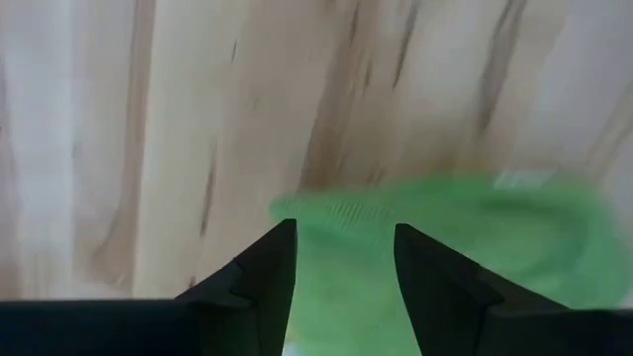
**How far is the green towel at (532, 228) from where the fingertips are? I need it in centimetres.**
9.5

